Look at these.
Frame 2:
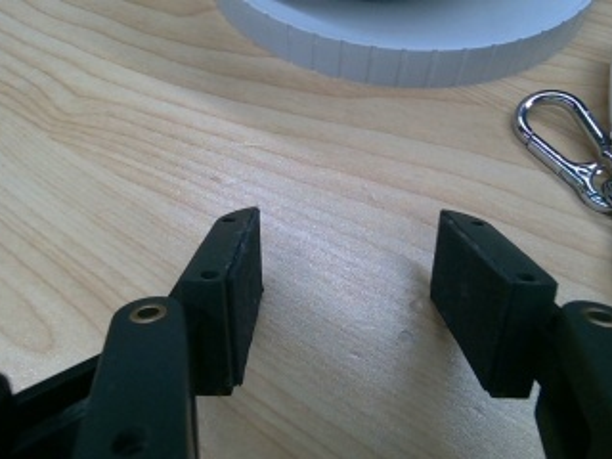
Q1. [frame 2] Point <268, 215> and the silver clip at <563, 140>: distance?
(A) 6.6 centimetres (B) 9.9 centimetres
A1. (B) 9.9 centimetres

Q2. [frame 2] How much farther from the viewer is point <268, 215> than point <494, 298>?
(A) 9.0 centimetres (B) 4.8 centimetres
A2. (B) 4.8 centimetres

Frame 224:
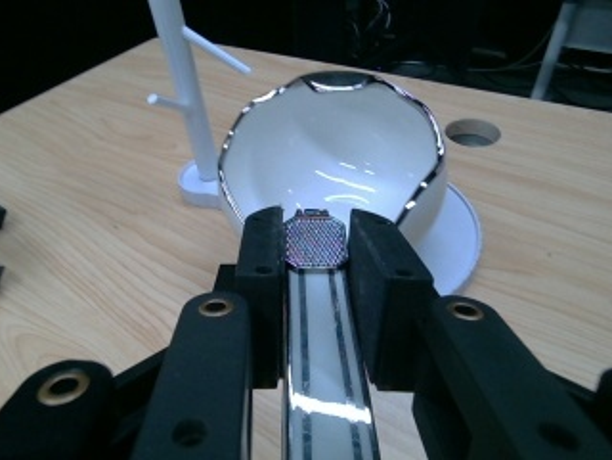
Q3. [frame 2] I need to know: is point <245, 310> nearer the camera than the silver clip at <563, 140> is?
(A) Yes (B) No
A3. (A) Yes

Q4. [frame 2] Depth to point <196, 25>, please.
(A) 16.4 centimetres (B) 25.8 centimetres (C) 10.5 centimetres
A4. (A) 16.4 centimetres

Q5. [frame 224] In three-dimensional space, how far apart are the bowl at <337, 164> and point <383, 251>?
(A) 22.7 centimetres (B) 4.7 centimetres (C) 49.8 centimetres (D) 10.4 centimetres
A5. (A) 22.7 centimetres

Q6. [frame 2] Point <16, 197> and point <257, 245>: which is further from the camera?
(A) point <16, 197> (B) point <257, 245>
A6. (A) point <16, 197>

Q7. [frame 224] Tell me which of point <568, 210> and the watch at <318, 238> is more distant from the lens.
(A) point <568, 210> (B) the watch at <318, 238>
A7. (A) point <568, 210>

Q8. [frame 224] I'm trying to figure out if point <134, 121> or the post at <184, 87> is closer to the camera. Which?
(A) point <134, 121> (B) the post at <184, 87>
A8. (B) the post at <184, 87>

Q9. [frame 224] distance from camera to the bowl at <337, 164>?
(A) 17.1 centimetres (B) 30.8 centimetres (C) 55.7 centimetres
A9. (B) 30.8 centimetres

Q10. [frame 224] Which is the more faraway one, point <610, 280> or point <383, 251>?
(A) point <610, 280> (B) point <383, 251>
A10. (A) point <610, 280>

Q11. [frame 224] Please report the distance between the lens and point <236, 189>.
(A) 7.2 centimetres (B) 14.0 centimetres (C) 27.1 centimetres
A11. (C) 27.1 centimetres

